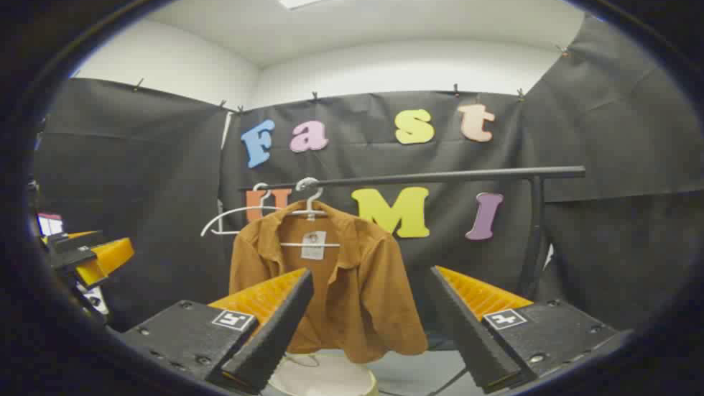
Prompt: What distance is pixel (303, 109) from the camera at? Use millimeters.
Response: Close to 1101 millimetres.

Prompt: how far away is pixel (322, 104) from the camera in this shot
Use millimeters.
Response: The depth is 1076 millimetres.

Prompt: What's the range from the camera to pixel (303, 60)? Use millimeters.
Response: Depth: 1334 millimetres.

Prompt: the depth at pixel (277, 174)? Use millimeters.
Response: 1140 millimetres or so.

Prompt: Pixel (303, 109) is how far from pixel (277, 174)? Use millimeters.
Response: It's about 434 millimetres.

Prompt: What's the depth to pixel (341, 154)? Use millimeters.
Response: Depth: 1067 millimetres.

